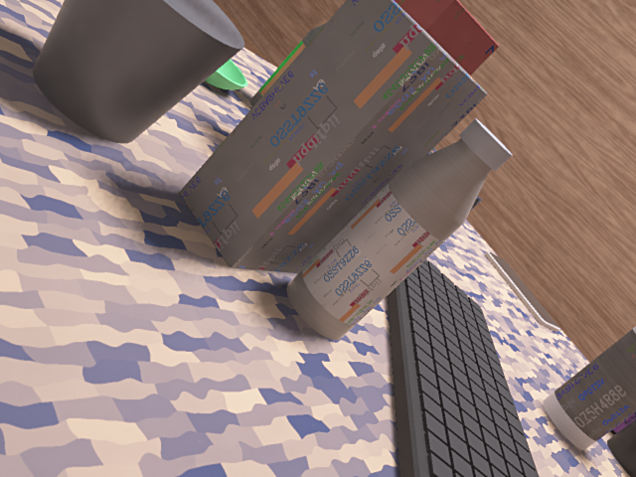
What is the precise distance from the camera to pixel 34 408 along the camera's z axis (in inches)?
9.12

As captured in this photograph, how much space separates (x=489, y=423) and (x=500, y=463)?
41 millimetres

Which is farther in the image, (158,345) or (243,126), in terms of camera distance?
(243,126)

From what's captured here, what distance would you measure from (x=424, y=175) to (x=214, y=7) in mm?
171

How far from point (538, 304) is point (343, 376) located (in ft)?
2.17

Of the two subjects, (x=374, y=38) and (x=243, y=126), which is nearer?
(x=374, y=38)

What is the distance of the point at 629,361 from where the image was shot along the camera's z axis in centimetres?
62.2

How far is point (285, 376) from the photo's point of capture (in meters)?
0.36

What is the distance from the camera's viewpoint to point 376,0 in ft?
1.22

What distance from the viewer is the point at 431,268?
0.67 metres

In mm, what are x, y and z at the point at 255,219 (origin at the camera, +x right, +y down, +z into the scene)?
(-35, -11, 399)

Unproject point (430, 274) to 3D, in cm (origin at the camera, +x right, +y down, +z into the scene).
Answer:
(10.6, 3.4, 65.5)

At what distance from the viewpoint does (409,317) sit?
20.65 inches

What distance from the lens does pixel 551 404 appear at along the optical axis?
0.66 meters

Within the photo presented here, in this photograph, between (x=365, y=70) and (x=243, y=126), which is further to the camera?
(x=243, y=126)

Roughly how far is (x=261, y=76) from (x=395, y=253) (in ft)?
1.58

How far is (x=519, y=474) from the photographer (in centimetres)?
44.5
